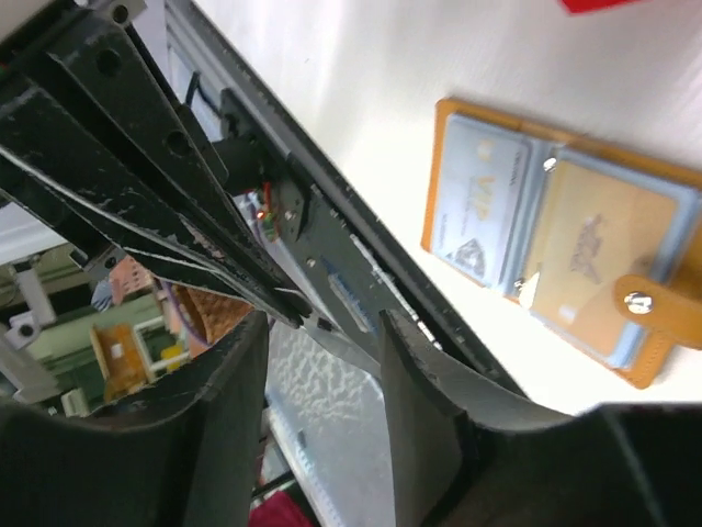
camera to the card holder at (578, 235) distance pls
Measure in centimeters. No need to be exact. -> 23
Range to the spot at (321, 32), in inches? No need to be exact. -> 14
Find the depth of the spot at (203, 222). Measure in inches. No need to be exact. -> 7
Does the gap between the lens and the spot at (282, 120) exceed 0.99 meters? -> No
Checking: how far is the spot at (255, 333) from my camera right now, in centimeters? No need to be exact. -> 12
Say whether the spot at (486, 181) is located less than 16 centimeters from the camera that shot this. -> No
